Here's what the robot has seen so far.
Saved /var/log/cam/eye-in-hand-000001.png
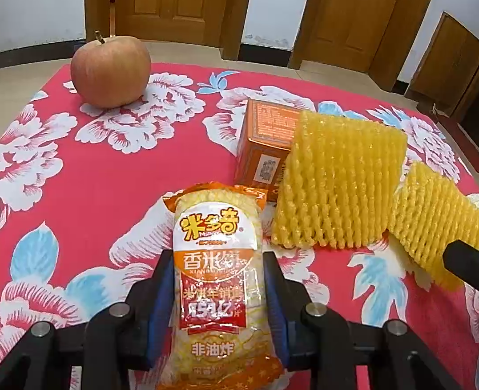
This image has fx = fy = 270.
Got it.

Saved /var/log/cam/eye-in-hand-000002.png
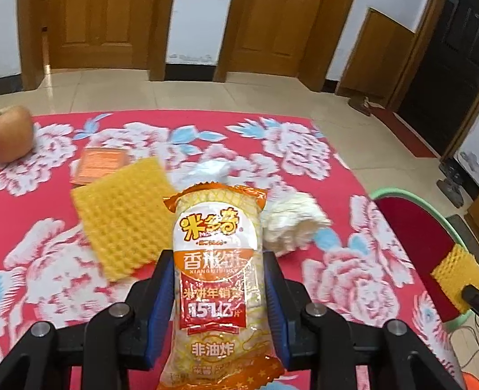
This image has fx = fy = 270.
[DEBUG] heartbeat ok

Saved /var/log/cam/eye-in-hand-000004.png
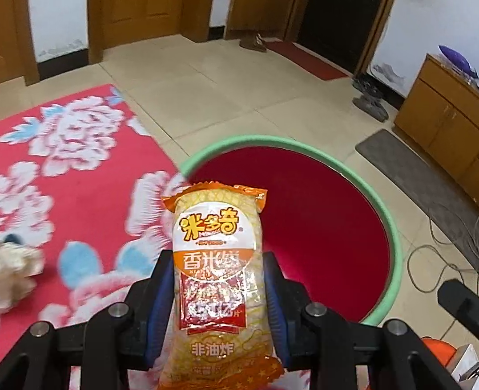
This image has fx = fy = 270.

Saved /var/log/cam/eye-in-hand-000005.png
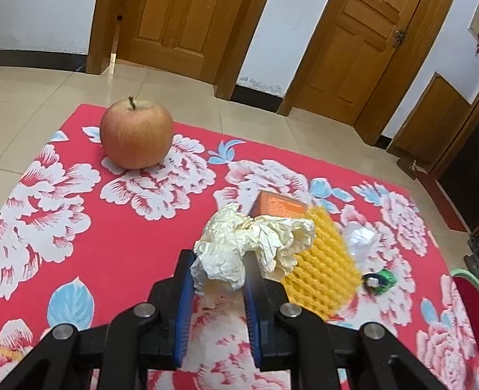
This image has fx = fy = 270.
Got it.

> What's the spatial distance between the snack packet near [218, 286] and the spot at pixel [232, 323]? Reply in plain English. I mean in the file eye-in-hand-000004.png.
The distance is about 1.6 centimetres.
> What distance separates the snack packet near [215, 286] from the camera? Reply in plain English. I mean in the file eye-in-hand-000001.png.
Somewhere near 10.1 centimetres.
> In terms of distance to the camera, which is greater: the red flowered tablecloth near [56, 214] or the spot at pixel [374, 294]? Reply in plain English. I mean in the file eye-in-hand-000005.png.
The spot at pixel [374, 294] is the more distant one.
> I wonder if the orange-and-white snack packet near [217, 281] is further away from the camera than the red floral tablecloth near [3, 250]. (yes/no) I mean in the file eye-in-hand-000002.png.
no
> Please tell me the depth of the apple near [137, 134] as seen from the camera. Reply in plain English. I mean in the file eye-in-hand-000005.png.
Around 21.2 centimetres.
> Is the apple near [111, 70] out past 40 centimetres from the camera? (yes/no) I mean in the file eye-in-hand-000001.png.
no
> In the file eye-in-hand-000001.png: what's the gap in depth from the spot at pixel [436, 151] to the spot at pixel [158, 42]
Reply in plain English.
135.7 centimetres more distance.
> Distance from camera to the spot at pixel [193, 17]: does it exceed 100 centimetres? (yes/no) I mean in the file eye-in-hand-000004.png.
yes
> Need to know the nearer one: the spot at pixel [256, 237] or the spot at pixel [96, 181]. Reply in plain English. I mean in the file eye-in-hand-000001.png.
the spot at pixel [256, 237]
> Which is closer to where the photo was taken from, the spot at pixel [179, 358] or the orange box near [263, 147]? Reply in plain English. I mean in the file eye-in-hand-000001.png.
The spot at pixel [179, 358], by the look of it.
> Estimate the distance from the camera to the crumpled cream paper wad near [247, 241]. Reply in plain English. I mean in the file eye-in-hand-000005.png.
It's 10.9 centimetres away.
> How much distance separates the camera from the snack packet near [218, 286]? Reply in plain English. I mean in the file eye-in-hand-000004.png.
10.1 centimetres, roughly.
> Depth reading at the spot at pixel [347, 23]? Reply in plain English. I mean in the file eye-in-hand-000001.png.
I'd estimate 168.8 centimetres.
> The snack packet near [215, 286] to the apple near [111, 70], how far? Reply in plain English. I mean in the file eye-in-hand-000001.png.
roughly 17.5 centimetres
